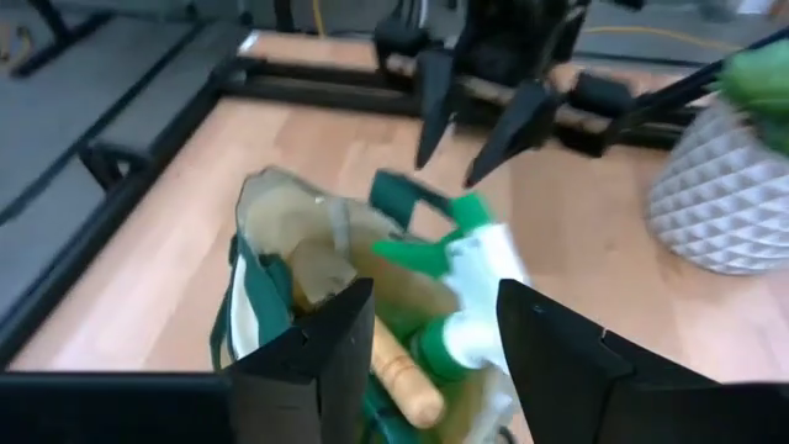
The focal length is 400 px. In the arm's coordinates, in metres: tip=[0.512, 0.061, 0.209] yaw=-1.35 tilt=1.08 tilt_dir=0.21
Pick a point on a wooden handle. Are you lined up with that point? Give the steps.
Wooden handle: pixel (401, 369)
Where the gripper would land if lowered vertically: (419, 390)
Gap right in the image: about -0.007 m
Gap up in the image: about 0.011 m
Image right, in the arm's axes = (cos(yaw), sin(yaw)) = (cos(-1.35), sin(-1.35)) = (0.219, -0.976)
Image up, in the arm's axes = (-sin(yaw), cos(yaw)) = (0.976, 0.219)
Move = gap right * image right + gap up * image up = -0.007 * (0.219, -0.976) + 0.011 * (0.976, 0.219) = (0.009, 0.009) m
Target = tip + move = (0.512, 0.061) + (0.009, 0.009) = (0.521, 0.070) m
Length of the move = sqrt(0.009^2 + 0.009^2) = 0.013 m
Lined up (within 0.02 m)? 0.013 < 0.02, so yes
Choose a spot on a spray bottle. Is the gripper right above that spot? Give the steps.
Spray bottle: pixel (475, 278)
Where the gripper would land if lowered vertically: (419, 390)
Gap right in the image: about 0.021 m
Gap up in the image: about 0.031 m
Image right, in the arm's axes = (cos(yaw), sin(yaw)) = (cos(-1.35), sin(-1.35)) = (0.219, -0.976)
Image up, in the arm's axes = (-sin(yaw), cos(yaw)) = (0.976, 0.219)
Move = gap right * image right + gap up * image up = 0.021 * (0.219, -0.976) + 0.031 * (0.976, 0.219) = (0.035, -0.014) m
Target = tip + move = (0.512, 0.061) + (0.035, -0.014) = (0.547, 0.047) m
Length of the move = sqrt(0.035^2 + (-0.014)^2) = 0.038 m
Lined up (within 0.02 m)? 0.038 >= 0.02, so no
